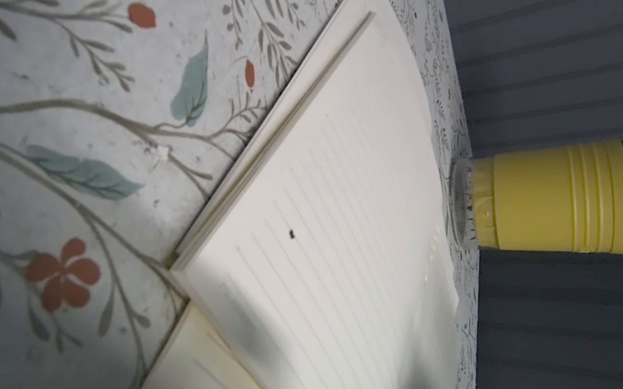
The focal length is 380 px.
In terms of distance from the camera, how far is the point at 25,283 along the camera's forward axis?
0.07 meters

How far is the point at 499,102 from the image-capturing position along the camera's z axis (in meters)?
0.69

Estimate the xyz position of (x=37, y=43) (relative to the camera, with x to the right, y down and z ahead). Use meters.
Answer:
(-0.058, -0.030, 0.073)

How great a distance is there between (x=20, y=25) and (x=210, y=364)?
0.314 ft

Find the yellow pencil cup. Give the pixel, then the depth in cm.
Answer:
(553,200), 45.0 cm

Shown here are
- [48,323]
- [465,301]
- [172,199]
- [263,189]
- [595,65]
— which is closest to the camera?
[48,323]

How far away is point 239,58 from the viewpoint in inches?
5.41

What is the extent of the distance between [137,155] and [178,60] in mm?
32

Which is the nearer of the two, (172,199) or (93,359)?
(93,359)

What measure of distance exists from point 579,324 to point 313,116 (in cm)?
68.8

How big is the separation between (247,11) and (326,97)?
52 millimetres

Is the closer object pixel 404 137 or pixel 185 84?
pixel 185 84

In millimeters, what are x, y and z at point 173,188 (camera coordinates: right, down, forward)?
(-40, -2, 105)

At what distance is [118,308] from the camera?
8.7cm

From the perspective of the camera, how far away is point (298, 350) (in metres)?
0.14

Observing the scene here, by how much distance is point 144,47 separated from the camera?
9.9 cm

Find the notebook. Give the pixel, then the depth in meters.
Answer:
(341, 194), 0.178 meters

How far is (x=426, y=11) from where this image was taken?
43.8 centimetres

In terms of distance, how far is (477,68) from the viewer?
0.65m
